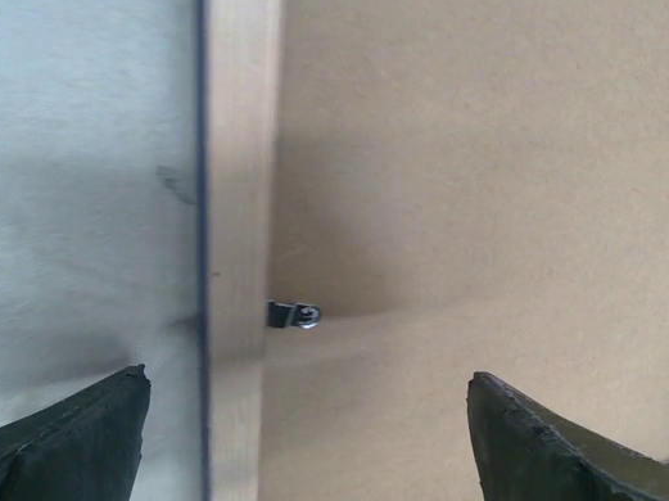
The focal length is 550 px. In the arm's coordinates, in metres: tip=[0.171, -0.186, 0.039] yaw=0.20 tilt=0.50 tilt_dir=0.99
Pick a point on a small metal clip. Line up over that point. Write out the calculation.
Small metal clip: pixel (286, 314)
Spot straight below the gripper: (283, 336)
Offset right in the picture ≈ 0.001 m
Offset up in the picture ≈ 0.009 m
Picture right, in the arm's axes = (cos(yaw), sin(yaw)) = (cos(0.20), sin(0.20)) = (0.980, 0.199)
Picture up, in the arm's axes = (-sin(yaw), cos(yaw)) = (-0.199, 0.980)
Move = offset right × picture right + offset up × picture up = 0.001 × (0.980, 0.199) + 0.009 × (-0.199, 0.980) = (-0.001, 0.009) m
Target = tip + move = (0.171, -0.186) + (-0.001, 0.009) = (0.170, -0.177) m
Length of the move = √((-0.001)² + 0.009²) = 0.009 m
Lined up already (within 0.02 m)? 0.009 < 0.02, so yes
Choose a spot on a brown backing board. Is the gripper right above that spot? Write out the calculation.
Brown backing board: pixel (577, 156)
Spot straight below the gripper: (283, 336)
Offset right in the picture ≈ 0.100 m
Offset up in the picture ≈ 0.046 m
Picture right, in the arm's axes = (cos(yaw), sin(yaw)) = (cos(0.20), sin(0.20)) = (0.980, 0.199)
Picture up, in the arm's axes = (-sin(yaw), cos(yaw)) = (-0.199, 0.980)
Move = offset right × picture right + offset up × picture up = 0.100 × (0.980, 0.199) + 0.046 × (-0.199, 0.980) = (0.089, 0.065) m
Target = tip + move = (0.171, -0.186) + (0.089, 0.065) = (0.260, -0.121) m
Length of the move = √(0.089² + 0.065²) = 0.110 m
Lined up (within 0.02 m)? 0.110 ≥ 0.02, so no
